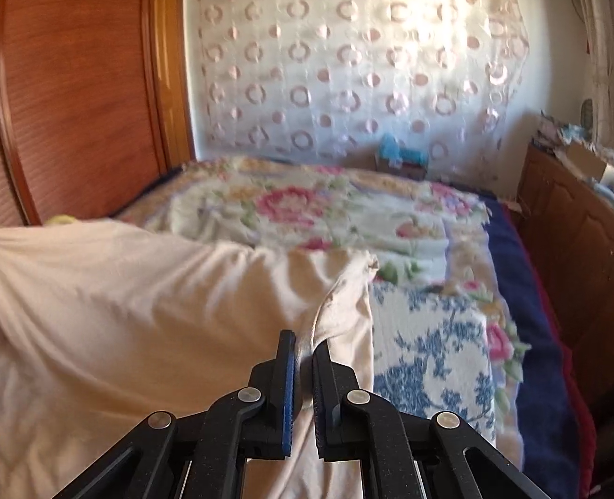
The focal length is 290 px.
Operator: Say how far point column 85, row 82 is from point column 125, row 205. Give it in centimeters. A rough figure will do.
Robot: 54 centimeters
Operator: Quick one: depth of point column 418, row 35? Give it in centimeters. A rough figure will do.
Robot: 131 centimeters
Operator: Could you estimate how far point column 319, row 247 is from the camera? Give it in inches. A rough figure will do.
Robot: 32 inches
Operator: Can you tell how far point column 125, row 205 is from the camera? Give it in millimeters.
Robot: 1009 millimeters
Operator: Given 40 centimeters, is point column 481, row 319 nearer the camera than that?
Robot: yes
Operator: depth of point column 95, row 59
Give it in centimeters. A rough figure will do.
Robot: 67 centimeters
